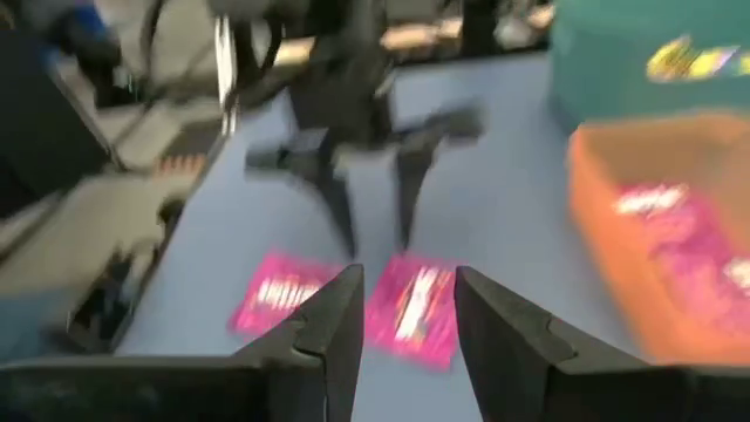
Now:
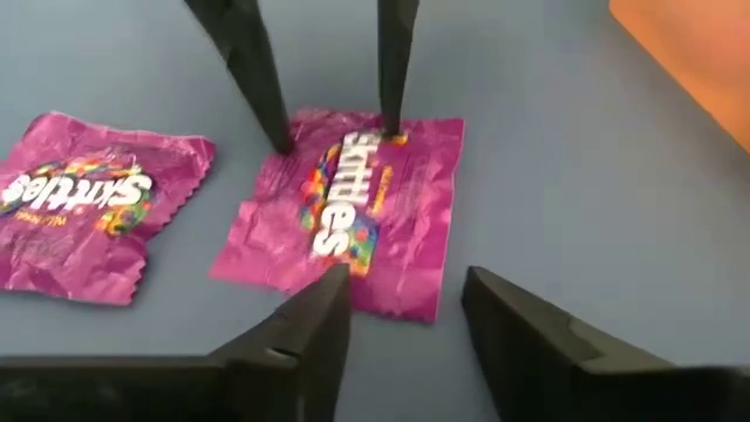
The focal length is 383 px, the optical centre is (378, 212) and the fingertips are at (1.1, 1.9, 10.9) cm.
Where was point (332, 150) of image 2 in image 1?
[410, 282]
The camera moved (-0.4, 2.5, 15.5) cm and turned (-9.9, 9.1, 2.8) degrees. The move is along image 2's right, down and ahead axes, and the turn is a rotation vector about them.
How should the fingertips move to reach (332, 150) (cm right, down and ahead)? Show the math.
In image 1: (410, 282)
Lens distortion: small
Without the rotation = (410, 282) rotated by (9.9, -9.1, -2.8) degrees = (351, 215)
Disparity in y = 215 - 150 = 65 px
Pixels from centre = 215 - 212 = 3 px
Depth = (focal length * move down - pixels from centre * move ahead) / disparity = (383 * 2.5 - 3 * 15.5) / 65 = (957.5 - 46.5) / 65 = 911 / 65 = 14.0 cm
Right of the camera = (x - centre x) * depth / focal length = (332 - 378) * 14.0 / 383 = -1.7 cm
Down from the camera = (y - centre y) * depth / focal length = (150 - 212) * 14.0 / 383 = -2.3 cm
Offset = (right, down, depth) - fingertips = (-1.7, -2.3, 14.0) - (1.1, 1.9, 10.9) = (-2.8, -4.2, 3.1) cm
Between the fingers? no
